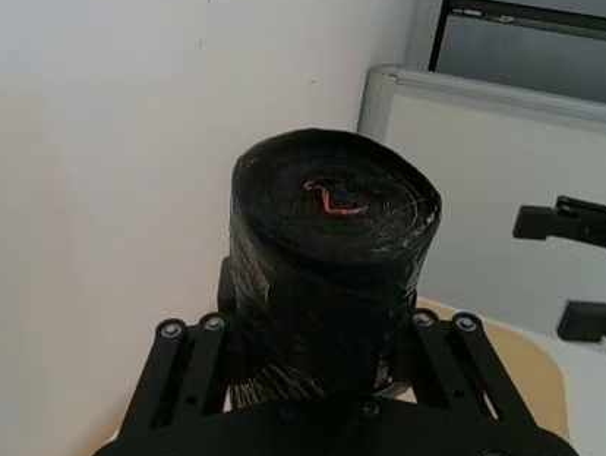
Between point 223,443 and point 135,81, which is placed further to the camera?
point 135,81

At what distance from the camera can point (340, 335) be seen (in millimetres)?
140

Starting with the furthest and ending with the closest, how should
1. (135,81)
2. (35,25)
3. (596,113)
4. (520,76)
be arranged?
(520,76)
(596,113)
(135,81)
(35,25)

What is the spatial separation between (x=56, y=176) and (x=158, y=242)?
0.376 feet

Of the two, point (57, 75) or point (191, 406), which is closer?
point (191, 406)

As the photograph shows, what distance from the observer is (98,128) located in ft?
0.898

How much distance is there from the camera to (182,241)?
15.51 inches

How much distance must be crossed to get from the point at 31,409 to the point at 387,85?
62.5 centimetres

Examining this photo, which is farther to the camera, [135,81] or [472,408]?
[135,81]

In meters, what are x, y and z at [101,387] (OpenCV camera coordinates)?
(-0.119, 0.094, 0.341)

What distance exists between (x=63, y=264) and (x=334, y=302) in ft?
0.611

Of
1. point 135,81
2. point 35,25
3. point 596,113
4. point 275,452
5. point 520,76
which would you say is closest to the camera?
point 275,452

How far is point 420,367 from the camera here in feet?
0.503

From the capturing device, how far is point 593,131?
28.84 inches

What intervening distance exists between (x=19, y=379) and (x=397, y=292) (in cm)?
20.7

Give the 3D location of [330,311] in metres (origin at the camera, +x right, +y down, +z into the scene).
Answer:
(0.006, 0.020, 0.137)

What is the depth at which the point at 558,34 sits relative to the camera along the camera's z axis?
3.306 feet

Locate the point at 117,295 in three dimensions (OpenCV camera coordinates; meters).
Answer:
(-0.107, 0.039, 0.331)

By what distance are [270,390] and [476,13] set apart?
1026 millimetres

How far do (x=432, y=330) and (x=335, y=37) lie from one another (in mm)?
490

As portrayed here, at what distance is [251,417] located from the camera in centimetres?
12.6

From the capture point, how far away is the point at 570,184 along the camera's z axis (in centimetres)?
76.2

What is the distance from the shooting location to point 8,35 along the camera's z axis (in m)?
0.207
